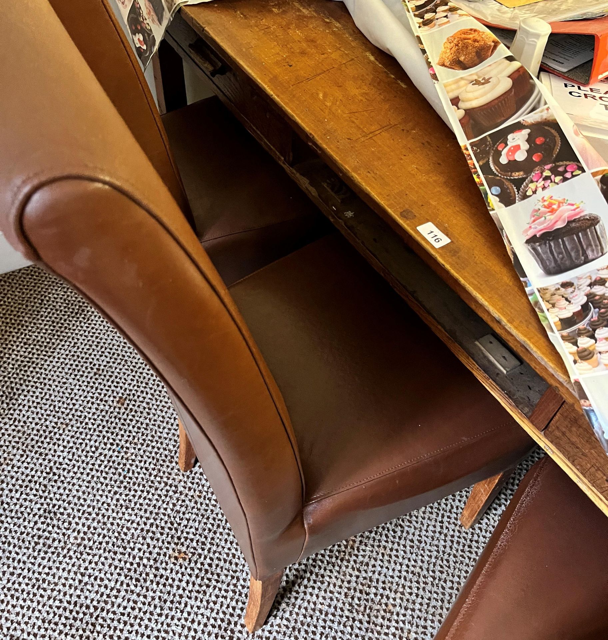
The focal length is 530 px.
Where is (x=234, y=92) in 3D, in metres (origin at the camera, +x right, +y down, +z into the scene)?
(-0.11, -0.36, 0.83)

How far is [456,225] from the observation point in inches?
20.2

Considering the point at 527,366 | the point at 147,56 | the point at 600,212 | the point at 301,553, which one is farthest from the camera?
the point at 147,56

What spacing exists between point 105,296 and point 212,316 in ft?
0.23

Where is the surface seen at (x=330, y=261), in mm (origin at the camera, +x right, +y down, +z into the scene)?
(41, -91, 822)

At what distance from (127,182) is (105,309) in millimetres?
78

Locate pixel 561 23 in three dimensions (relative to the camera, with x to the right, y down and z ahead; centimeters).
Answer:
(30, -34, 61)

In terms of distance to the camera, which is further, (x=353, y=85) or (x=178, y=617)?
(x=178, y=617)

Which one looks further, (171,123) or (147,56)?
(171,123)

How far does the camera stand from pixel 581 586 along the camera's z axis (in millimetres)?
559

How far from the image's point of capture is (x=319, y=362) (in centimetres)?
71

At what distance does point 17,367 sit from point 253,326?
0.75m

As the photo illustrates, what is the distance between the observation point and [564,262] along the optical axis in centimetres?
47

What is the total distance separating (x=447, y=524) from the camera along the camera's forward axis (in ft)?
3.36

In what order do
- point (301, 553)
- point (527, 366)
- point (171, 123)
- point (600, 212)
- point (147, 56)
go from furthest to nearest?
point (171, 123), point (147, 56), point (301, 553), point (527, 366), point (600, 212)

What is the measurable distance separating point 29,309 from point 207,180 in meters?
0.67

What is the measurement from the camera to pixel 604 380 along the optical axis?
417 millimetres

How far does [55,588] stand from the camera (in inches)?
36.8

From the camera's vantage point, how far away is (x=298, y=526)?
620 millimetres

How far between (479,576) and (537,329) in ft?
1.02

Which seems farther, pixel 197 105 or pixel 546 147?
pixel 197 105

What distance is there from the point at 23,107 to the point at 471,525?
1.01 meters

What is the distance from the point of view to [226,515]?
27.0 inches
